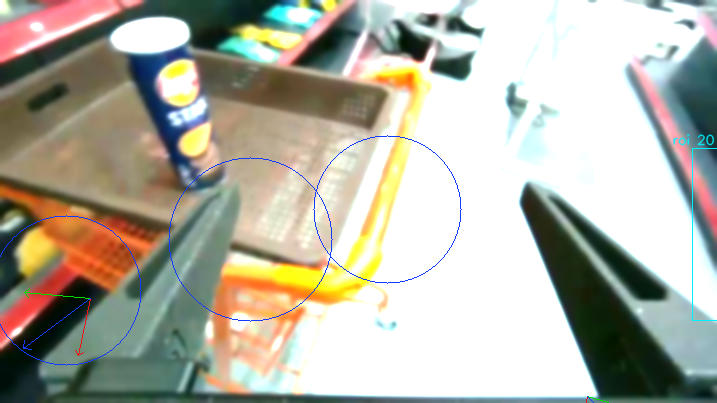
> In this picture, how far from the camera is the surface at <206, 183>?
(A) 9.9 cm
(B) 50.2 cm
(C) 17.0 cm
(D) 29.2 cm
B
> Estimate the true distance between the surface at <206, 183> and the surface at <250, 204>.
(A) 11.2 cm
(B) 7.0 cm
B
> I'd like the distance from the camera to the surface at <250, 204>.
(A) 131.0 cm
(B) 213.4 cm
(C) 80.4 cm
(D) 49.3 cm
D
